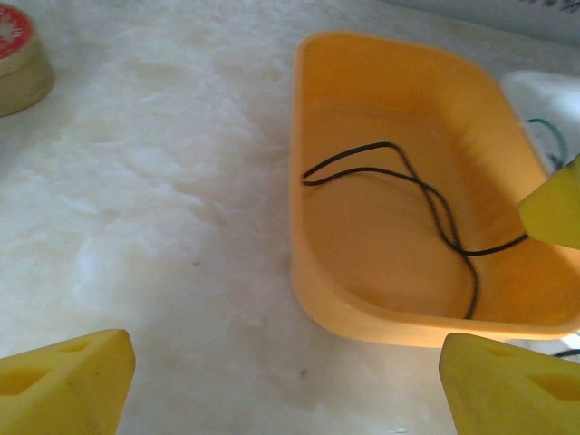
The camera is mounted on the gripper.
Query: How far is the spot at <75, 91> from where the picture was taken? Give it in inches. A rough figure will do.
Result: 11 in
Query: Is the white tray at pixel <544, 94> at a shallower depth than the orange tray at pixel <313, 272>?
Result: no
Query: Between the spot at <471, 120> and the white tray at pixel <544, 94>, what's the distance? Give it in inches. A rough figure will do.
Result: 3 in
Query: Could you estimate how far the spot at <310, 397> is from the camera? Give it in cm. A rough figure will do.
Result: 19 cm
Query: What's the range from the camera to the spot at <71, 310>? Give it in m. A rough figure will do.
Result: 0.19 m
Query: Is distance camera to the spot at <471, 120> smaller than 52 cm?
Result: yes
